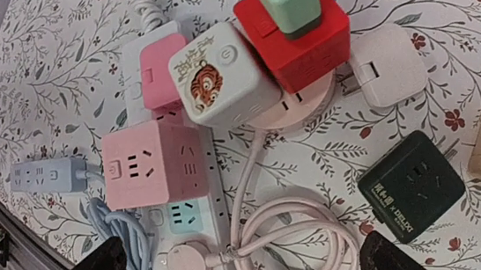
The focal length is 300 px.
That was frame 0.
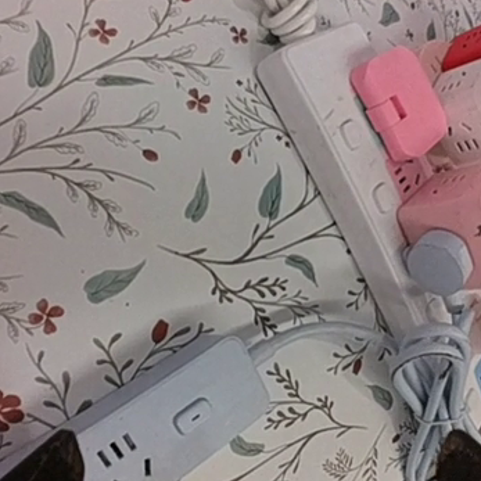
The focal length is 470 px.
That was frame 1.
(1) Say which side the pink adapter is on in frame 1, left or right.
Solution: right
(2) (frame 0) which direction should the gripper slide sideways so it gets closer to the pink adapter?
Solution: left
